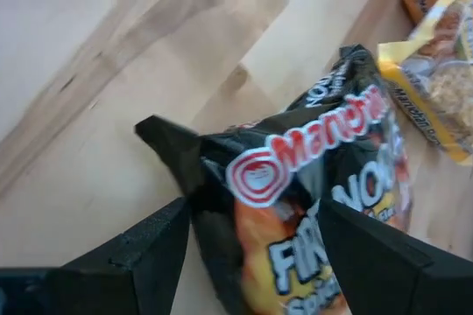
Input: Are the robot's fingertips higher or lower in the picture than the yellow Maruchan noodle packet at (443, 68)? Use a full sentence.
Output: In the picture, the robot's fingertips appear lower than the yellow Maruchan noodle packet at (443, 68).
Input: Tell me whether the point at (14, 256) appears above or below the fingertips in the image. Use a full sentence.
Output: In the image, the point at (14, 256) is below the fingertips.
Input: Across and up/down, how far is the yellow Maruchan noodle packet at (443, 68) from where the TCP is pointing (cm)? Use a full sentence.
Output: Depth aside, aligning with the yellow Maruchan noodle packet at (443, 68) needs a move of 13.4 centimeters to the right and 4.9 centimeters up.
